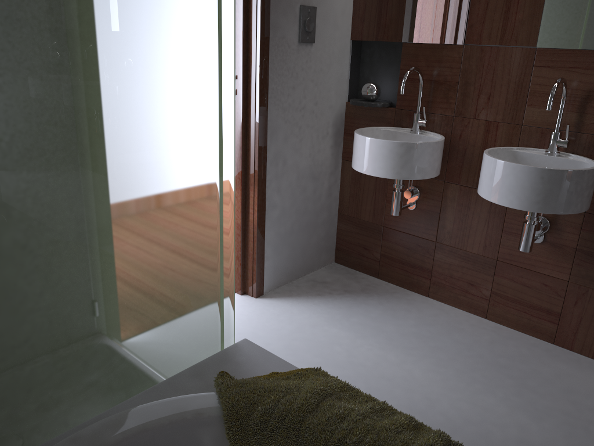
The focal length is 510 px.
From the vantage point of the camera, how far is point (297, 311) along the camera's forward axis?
2537 mm

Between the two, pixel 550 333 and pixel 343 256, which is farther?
pixel 343 256

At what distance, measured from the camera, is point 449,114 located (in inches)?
95.7

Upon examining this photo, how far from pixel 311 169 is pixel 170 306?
1610mm

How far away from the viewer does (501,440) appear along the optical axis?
1.76 m

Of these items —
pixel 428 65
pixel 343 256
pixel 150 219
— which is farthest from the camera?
pixel 343 256

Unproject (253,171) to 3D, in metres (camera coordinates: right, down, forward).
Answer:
(-0.20, -0.24, 2.44)

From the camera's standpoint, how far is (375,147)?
2.26m

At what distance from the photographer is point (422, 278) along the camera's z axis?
273 centimetres

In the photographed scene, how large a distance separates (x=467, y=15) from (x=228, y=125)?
154cm

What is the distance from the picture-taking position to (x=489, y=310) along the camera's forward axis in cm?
252

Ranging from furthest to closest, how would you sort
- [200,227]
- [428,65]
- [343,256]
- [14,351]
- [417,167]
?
1. [343,256]
2. [428,65]
3. [417,167]
4. [200,227]
5. [14,351]

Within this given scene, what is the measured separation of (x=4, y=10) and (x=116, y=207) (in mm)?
402

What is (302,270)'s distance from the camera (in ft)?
9.50

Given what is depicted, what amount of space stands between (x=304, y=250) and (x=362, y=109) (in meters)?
0.82

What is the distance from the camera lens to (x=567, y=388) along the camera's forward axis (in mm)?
2044

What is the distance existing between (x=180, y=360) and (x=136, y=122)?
2.02 ft

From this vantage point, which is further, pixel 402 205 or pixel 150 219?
pixel 402 205

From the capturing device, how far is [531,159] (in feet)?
7.07

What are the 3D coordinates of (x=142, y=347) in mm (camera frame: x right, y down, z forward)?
(-363, 293, 1212)

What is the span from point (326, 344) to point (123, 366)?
1231mm

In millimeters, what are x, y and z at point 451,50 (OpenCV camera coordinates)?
(706, -791, 2359)

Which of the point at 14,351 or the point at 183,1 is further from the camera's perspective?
the point at 183,1
